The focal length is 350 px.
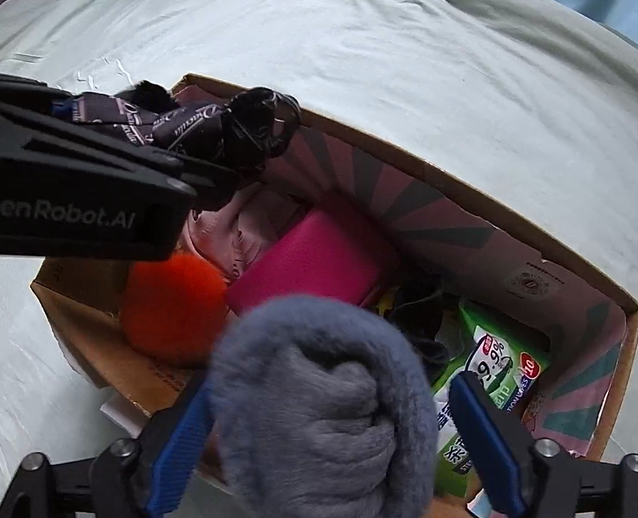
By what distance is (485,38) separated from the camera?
327 mm

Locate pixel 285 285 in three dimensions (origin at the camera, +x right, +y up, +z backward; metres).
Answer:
(-0.019, -0.015, -0.195)

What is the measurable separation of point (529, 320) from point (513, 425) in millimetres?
146

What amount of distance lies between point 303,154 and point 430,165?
81 millimetres

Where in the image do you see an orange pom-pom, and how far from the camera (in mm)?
[172,311], 183 mm

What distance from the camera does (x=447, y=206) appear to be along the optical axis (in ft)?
0.544

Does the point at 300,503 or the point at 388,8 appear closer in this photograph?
the point at 300,503

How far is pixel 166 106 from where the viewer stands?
137mm

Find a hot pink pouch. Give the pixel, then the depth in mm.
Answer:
(313, 260), 199 mm

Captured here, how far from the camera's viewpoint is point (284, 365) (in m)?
0.099

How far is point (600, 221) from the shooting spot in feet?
0.777

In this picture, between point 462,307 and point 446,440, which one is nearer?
point 446,440

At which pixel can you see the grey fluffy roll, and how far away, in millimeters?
[324, 431], 92 millimeters

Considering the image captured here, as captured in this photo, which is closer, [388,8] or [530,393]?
[530,393]

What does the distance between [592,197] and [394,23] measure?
11.73 inches

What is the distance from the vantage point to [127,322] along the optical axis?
0.181m

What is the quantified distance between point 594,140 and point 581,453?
1.038ft

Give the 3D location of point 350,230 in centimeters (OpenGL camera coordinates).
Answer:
(1.9, 1.7, -20.7)

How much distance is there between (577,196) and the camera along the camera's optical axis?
248 millimetres

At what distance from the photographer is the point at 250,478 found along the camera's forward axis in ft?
0.303

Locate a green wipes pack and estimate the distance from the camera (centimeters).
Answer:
(494, 380), 15.7 centimeters
